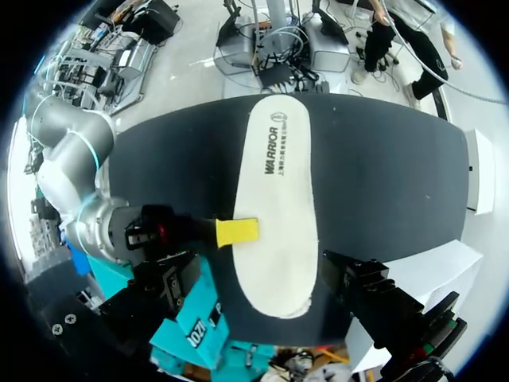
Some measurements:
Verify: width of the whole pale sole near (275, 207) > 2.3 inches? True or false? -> True.
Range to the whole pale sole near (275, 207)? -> Depth: 0.157 metres.
